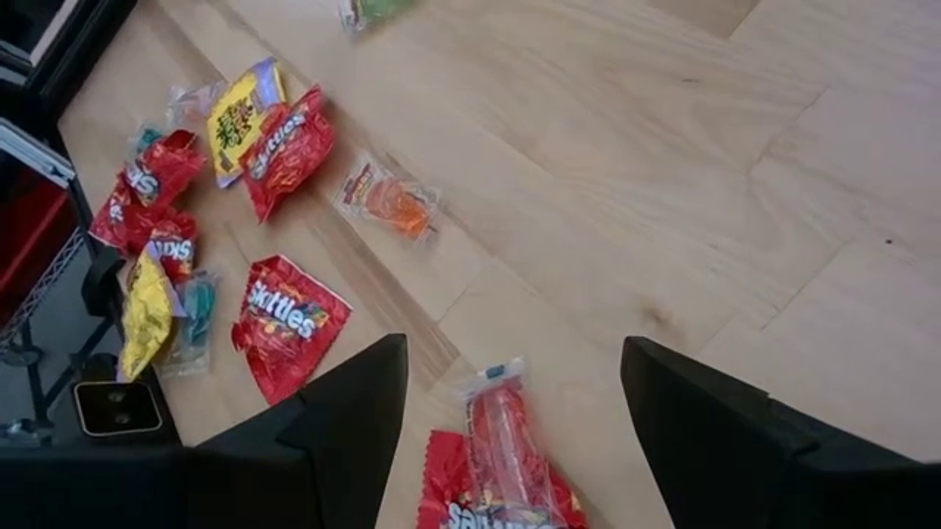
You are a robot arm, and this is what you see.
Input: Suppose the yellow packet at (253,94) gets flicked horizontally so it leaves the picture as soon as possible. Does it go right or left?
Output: left
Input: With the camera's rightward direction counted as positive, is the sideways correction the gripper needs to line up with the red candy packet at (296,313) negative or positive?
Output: negative
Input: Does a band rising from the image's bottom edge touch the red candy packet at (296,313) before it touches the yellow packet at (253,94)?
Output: yes
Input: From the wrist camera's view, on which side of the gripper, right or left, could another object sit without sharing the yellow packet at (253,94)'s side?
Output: right
